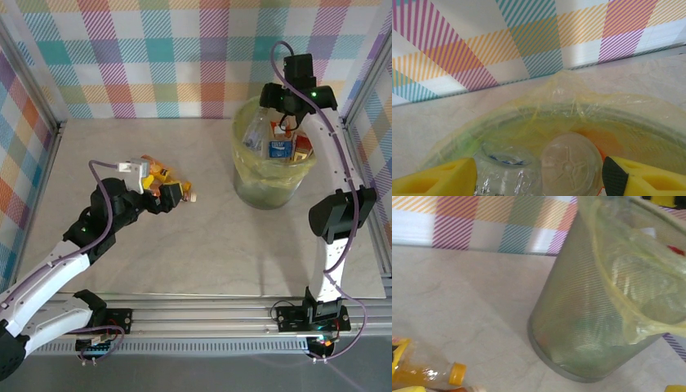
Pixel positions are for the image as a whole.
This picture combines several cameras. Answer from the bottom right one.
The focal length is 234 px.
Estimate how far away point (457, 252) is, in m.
0.569
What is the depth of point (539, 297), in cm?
45.8
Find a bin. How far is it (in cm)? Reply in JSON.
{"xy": [594, 332], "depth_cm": 36.0}
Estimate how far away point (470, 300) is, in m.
0.478
